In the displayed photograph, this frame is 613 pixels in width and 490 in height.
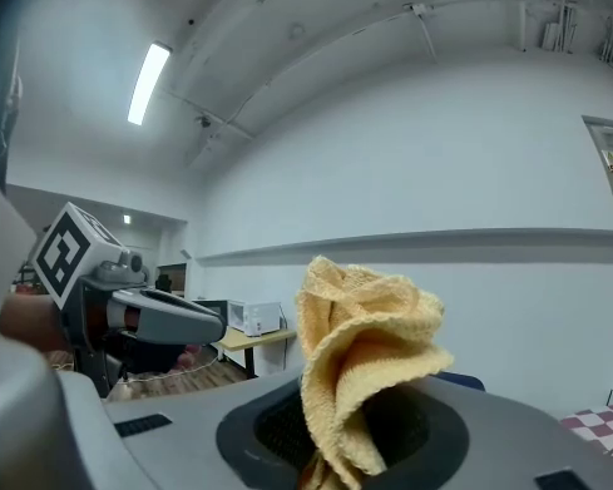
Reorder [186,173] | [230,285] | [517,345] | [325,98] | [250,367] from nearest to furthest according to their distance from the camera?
[517,345] < [250,367] < [325,98] < [230,285] < [186,173]

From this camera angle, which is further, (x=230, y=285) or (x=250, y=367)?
(x=230, y=285)

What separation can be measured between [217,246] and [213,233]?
0.257 metres

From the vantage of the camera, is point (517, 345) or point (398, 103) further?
point (398, 103)

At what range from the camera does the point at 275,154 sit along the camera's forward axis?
1.909 meters

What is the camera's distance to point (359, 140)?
1.241 meters

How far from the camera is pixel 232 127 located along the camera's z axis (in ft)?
6.839

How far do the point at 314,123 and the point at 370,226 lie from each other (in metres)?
1.180

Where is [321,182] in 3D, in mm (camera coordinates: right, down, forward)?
(102, -467, 1393)

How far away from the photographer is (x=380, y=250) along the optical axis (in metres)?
1.144

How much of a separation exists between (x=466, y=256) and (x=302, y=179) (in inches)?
51.05

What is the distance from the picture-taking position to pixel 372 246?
1.183 metres

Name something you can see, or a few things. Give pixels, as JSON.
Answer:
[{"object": "cloth", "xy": [361, 337]}]

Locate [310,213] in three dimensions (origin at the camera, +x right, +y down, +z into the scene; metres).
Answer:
(0.025, -0.232, 1.409)

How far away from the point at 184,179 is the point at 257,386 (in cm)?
384.6

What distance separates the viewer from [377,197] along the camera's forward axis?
1.064 m

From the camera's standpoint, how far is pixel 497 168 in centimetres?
63.5

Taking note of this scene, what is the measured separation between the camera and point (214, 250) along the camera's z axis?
98.22 inches
